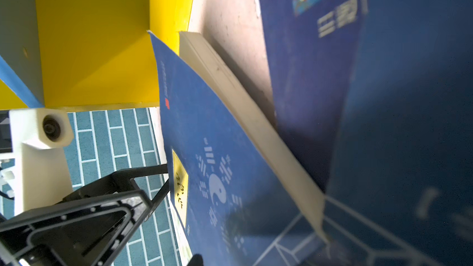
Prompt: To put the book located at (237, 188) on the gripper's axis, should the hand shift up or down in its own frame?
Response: up

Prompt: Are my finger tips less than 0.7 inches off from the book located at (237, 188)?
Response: no

